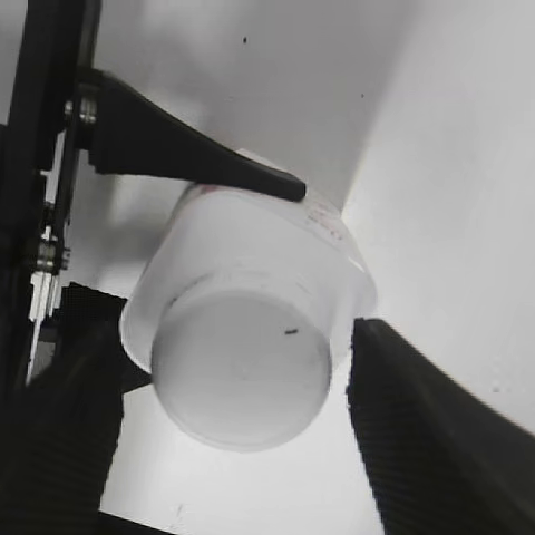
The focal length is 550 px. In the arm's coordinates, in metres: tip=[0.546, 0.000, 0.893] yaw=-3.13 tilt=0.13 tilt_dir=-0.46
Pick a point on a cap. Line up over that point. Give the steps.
Cap: at (242, 371)
Spot straight below the gripper: (237, 362)
Gap right in the picture: about 0.001 m
Gap up in the picture: about 0.003 m
Picture right, in the arm's axes = (cos(yaw), sin(yaw)) = (cos(-3.13), sin(-3.13)) = (-1.000, -0.012)
Picture up, in the arm's axes = (-sin(yaw), cos(yaw)) = (0.012, -1.000)
Move = gap right * picture right + gap up * picture up = 0.001 * (-1.000, -0.012) + 0.003 * (0.012, -1.000) = (-0.001, -0.003) m
Goal = tip + move = (0.546, 0.000) + (-0.001, -0.003) = (0.545, -0.003) m
Distance to move = sqrt((-0.001)^2 + (-0.003)^2) = 0.003 m
Lined up already (within 0.02 m)? 0.003 < 0.02, so yes
